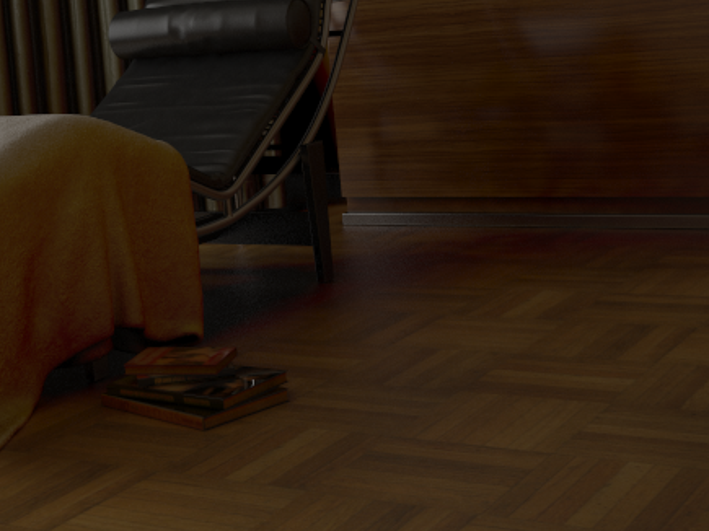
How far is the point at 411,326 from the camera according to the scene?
3072 millimetres

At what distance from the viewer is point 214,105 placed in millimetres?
3502

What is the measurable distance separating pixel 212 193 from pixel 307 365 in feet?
1.78

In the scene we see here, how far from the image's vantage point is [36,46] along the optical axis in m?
4.56

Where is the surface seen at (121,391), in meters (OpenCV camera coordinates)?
(-0.41, 0.22, 2.60)

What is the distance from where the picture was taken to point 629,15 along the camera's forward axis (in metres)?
3.86

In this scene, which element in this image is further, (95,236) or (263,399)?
(95,236)

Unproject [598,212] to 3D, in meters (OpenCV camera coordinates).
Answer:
(0.66, -0.15, 4.05)

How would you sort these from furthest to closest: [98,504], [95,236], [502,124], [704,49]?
[502,124] → [704,49] → [95,236] → [98,504]

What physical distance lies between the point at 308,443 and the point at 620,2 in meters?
1.96

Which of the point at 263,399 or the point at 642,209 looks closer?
the point at 263,399

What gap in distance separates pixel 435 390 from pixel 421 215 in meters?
1.73

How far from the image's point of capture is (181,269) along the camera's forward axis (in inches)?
118

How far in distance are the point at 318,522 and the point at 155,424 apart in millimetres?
570

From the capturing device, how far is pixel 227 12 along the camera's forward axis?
3559 millimetres

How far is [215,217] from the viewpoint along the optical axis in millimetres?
3700

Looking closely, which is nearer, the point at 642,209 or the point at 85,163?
the point at 85,163

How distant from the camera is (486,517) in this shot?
78.8 inches

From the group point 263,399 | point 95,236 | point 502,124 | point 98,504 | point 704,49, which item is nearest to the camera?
point 98,504

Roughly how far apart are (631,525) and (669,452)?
289 mm

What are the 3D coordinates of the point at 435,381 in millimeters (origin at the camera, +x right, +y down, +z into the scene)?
(139, 199, 2651)

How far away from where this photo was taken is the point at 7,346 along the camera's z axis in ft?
8.45

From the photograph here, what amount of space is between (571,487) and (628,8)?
206cm
